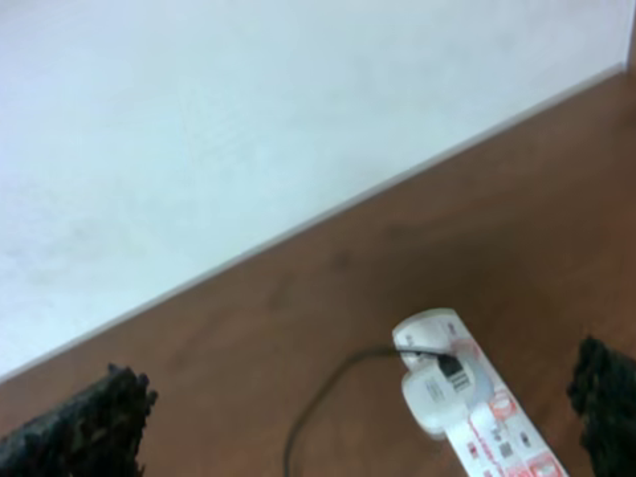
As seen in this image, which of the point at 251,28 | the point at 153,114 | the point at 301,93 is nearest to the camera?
the point at 251,28

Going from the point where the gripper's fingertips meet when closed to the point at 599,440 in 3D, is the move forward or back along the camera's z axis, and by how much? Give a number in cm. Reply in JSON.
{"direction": "back", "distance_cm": 2.2}

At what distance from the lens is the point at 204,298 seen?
0.566 m

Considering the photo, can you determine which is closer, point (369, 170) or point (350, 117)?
point (350, 117)

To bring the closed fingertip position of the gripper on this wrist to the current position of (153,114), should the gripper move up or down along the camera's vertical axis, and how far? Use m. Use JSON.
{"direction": "up", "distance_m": 0.154}

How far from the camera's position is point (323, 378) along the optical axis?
44.3cm

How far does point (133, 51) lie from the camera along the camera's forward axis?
0.381 m

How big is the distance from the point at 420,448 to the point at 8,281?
47.9cm

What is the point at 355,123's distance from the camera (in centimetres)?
50.0

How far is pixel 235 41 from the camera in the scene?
399 millimetres

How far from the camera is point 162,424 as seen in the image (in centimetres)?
47.5

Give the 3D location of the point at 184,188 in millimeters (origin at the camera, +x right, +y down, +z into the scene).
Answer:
(-149, -56, 492)

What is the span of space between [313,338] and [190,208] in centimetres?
20.8

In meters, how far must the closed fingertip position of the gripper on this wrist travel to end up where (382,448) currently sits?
0.331

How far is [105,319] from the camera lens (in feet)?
1.944

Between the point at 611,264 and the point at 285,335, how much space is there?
34.9 centimetres

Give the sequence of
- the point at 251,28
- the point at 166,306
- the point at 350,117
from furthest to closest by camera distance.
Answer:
the point at 166,306 → the point at 350,117 → the point at 251,28

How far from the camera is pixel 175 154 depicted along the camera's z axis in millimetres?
460

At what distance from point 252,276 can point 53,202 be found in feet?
0.764

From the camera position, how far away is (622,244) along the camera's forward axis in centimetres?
41.8

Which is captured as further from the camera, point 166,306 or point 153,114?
point 166,306

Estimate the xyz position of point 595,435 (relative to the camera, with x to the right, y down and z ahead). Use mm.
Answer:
(50, 35, 74)

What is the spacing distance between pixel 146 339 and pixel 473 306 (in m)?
0.401

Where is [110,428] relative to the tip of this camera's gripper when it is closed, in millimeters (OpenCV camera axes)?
(-46, 3, -8)

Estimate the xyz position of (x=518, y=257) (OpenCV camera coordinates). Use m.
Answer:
(0.216, 0.021, 0.449)

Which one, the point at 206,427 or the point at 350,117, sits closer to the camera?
the point at 206,427

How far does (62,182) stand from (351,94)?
1.023 ft
